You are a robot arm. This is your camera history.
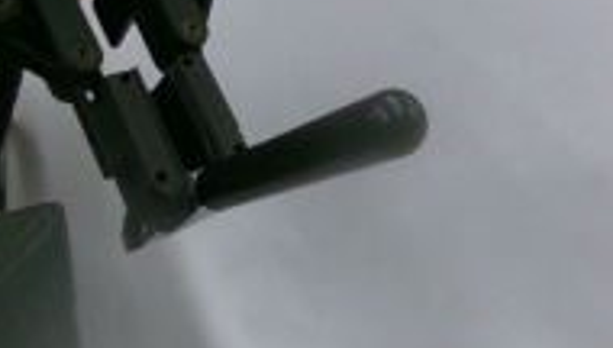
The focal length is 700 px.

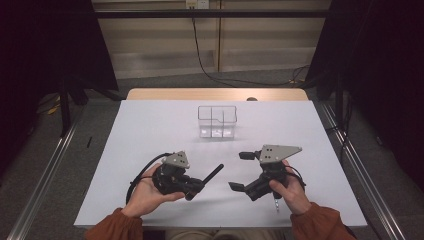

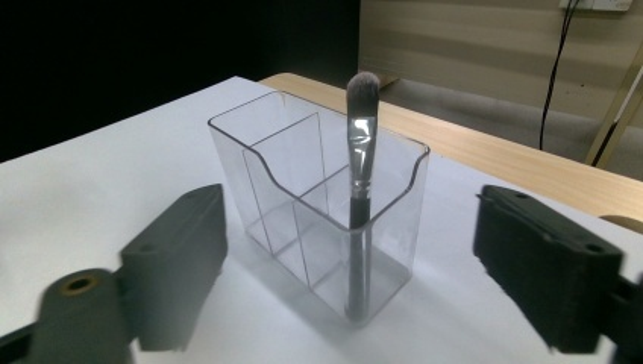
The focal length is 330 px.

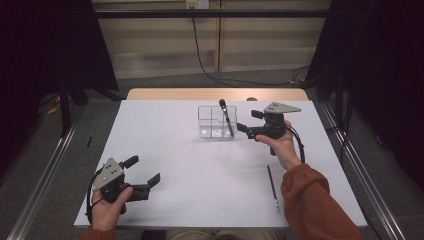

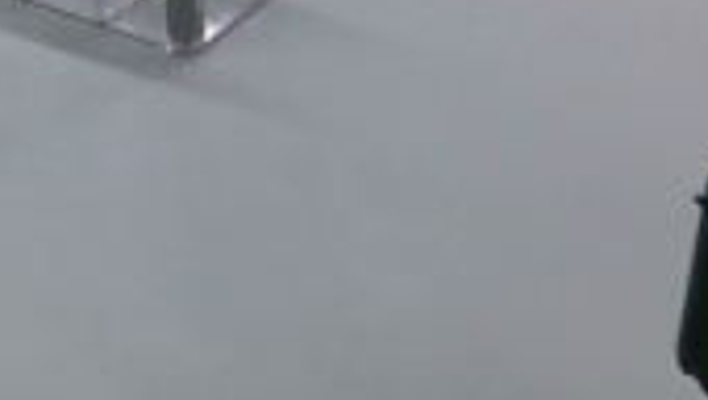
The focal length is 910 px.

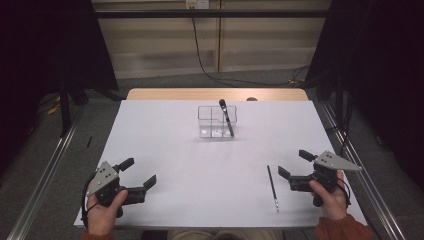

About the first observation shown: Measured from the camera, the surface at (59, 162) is 34.6 centimeters away.
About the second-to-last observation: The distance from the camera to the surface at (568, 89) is 31.4 centimeters.
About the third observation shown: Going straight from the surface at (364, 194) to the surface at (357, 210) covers 1.0 centimeters.
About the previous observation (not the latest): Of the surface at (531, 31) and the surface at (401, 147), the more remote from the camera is the surface at (531, 31).
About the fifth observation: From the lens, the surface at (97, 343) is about 21.9 centimeters away.
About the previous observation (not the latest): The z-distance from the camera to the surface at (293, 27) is 33.7 centimeters.
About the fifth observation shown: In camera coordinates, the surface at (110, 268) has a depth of 23.9 centimeters.
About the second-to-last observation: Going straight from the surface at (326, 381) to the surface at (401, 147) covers 9.2 centimeters.
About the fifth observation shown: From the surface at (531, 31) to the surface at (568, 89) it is 3.8 centimeters.
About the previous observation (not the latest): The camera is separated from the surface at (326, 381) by 21.7 centimeters.
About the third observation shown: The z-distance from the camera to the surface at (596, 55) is 103.4 centimeters.
